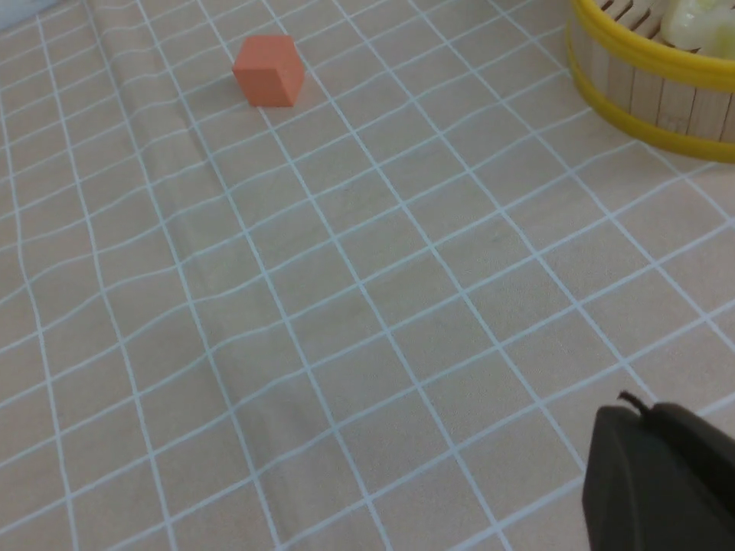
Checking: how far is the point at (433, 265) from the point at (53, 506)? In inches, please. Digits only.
9.5

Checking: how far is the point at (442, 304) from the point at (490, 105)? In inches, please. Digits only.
6.2

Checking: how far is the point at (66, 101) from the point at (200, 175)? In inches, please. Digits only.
6.6

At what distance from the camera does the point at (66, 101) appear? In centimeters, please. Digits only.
56.7

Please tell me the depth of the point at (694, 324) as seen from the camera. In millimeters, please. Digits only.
351

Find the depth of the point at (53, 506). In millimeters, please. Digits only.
362

